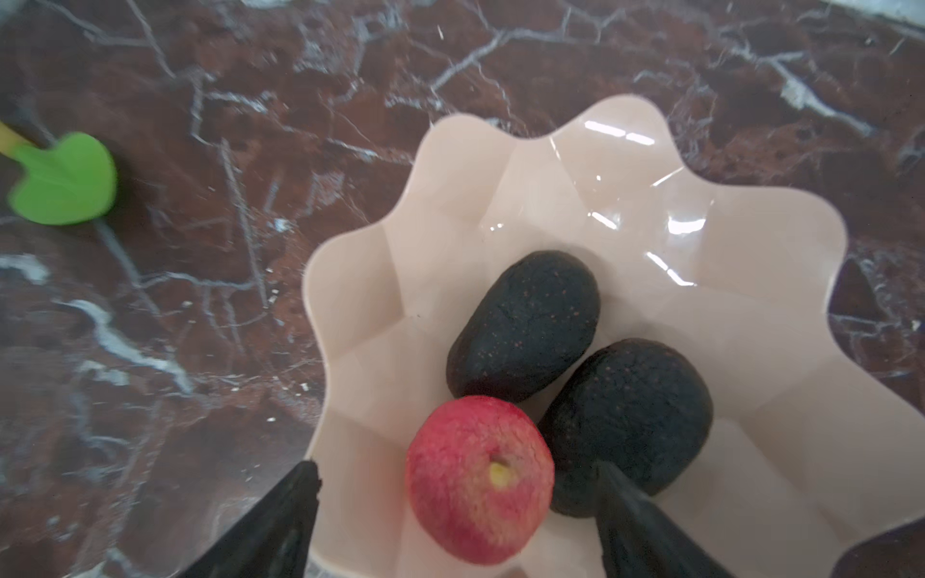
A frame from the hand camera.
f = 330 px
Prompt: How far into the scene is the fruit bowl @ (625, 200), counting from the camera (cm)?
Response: 18.6 centimetres

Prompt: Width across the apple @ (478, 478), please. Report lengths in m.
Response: 0.056 metres

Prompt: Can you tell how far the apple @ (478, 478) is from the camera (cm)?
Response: 11.5 centimetres

